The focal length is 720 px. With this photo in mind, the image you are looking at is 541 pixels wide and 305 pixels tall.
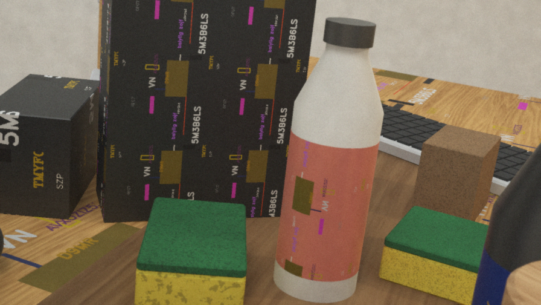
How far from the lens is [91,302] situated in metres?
0.424

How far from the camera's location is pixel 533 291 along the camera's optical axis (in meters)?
0.223

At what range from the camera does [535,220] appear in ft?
0.894

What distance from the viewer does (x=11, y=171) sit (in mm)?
513

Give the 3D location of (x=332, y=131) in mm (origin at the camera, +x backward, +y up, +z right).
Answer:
(-416, 12, 36)

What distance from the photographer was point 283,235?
45.4 cm

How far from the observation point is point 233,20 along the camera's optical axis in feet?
1.663

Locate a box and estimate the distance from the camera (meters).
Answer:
(456, 172), 0.580 meters

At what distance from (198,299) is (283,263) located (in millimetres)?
71

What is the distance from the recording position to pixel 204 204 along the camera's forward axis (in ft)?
1.588

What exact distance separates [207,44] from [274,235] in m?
0.150

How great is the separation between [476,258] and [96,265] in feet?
0.811

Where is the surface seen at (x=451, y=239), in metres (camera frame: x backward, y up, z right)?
(-0.489, -0.060, 0.123)

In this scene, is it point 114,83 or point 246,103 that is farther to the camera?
point 246,103

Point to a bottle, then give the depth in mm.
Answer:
(330, 168), 423 mm

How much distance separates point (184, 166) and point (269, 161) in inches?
2.62

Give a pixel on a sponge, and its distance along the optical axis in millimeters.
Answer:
[192, 254], 413 millimeters

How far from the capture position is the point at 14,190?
0.518m

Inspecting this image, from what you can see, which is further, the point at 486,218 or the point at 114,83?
the point at 486,218

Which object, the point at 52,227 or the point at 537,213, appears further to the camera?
the point at 52,227
